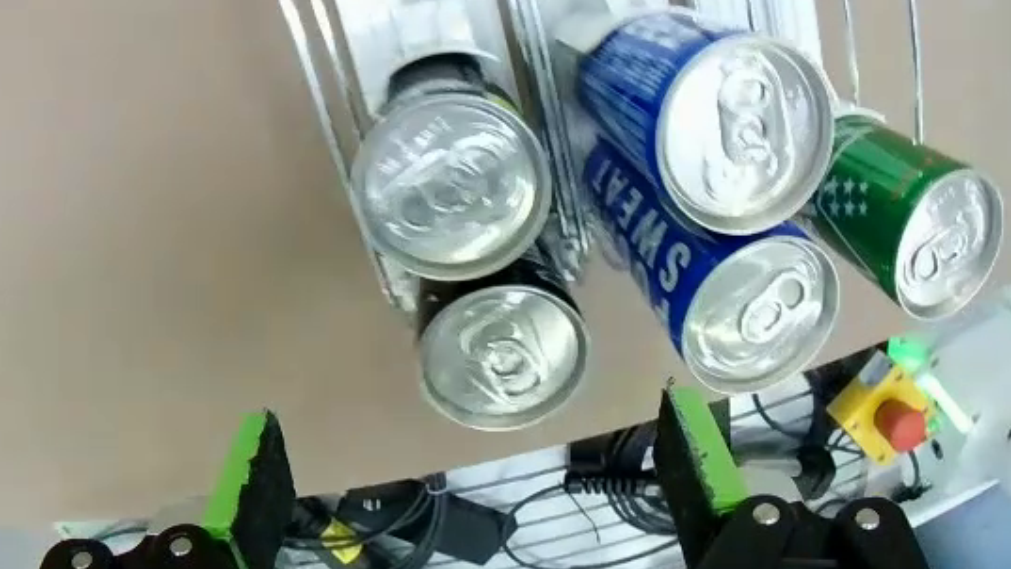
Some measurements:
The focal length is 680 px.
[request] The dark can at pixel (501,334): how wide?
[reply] 50 mm
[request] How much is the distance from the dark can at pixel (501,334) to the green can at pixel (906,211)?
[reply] 130 mm
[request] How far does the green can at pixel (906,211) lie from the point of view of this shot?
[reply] 168 mm
